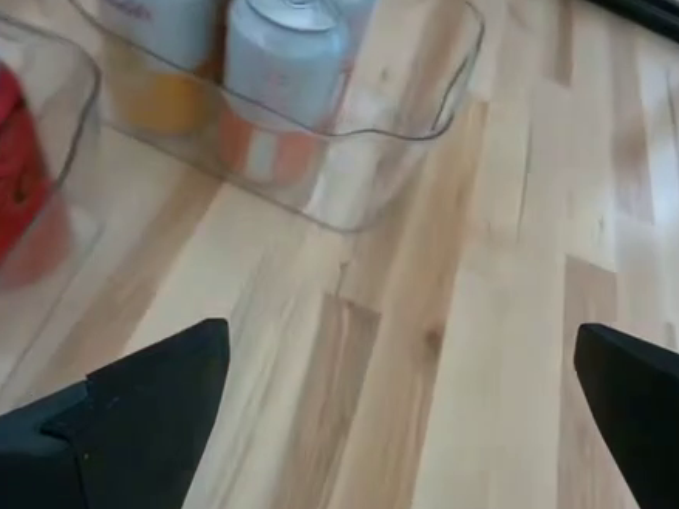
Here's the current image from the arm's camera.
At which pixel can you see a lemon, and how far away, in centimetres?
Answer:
The camera can't see the lemon from here.
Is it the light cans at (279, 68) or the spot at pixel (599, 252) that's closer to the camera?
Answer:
Comparing the light cans at (279, 68) with the spot at pixel (599, 252), the nearer to the camera is the light cans at (279, 68).
